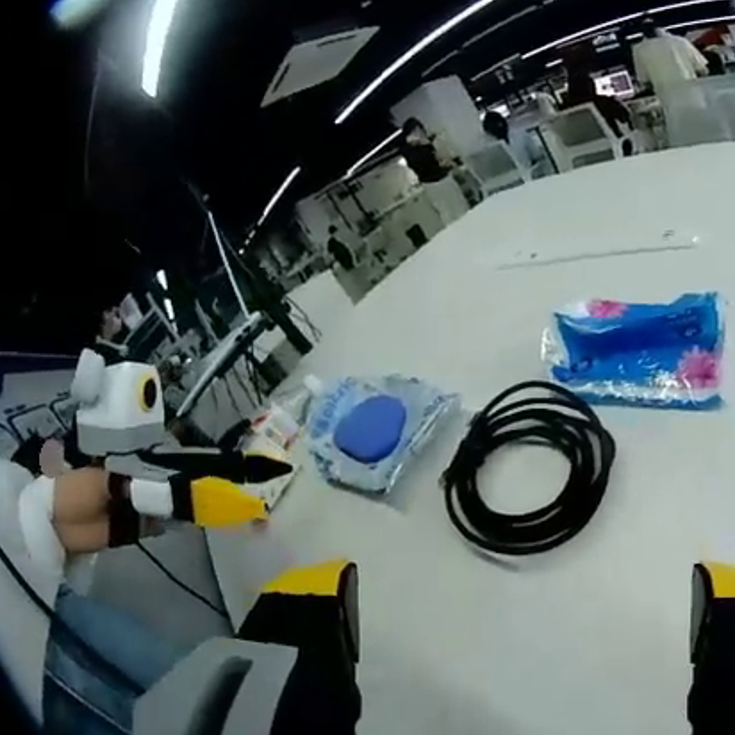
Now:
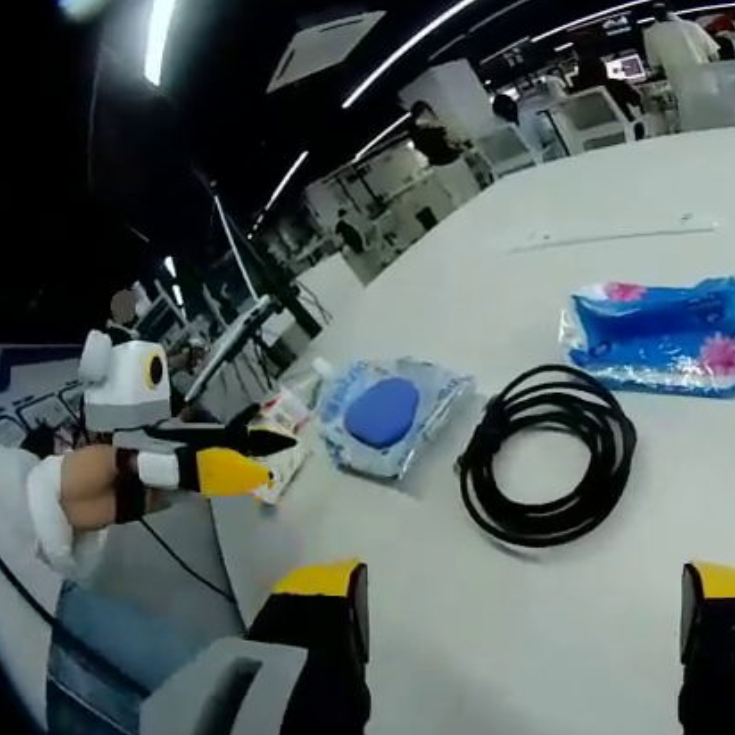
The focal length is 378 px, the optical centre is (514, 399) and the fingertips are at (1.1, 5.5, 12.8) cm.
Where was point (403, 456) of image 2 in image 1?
[391, 470]
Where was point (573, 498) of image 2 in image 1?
[554, 508]
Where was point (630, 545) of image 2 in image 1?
[609, 553]
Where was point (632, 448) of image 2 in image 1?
[610, 460]
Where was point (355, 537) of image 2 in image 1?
[344, 547]
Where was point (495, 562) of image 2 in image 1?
[478, 572]
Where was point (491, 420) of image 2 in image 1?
[475, 435]
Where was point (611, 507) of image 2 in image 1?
[589, 516]
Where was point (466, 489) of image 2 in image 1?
[451, 502]
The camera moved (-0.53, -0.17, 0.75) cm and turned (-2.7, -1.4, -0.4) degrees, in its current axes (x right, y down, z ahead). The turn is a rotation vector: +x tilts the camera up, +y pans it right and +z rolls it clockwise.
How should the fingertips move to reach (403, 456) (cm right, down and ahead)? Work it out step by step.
In image 1: (391, 470)
Lens distortion: small
Without the rotation = (391, 470) rotated by (2.7, 1.4, 0.4) degrees = (402, 450)
Parallax in y = 450 - 456 = -6 px, too small to triangulate
Estimated depth ≈ 28.4 cm
Right of the camera ≈ -8.7 cm
Down from the camera ≈ 4.5 cm
Offset = (right, down, depth) - fingertips = (-8.7, 4.5, 28.4) - (1.1, 5.5, 12.8) = (-9.8, -1.0, 15.6) cm
Between the fingers? no
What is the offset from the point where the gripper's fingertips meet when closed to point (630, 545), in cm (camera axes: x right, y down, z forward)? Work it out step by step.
In image 1: (609, 553)
Lens distortion: too large to triangulate
Estimated depth ≈ 17.2 cm
Right of the camera ≈ 5.8 cm
Down from the camera ≈ 7.3 cm
Offset = (right, down, depth) - fingertips = (5.8, 7.3, 17.2) - (1.1, 5.5, 12.8) = (4.7, 1.8, 4.4) cm
Between the fingers? no
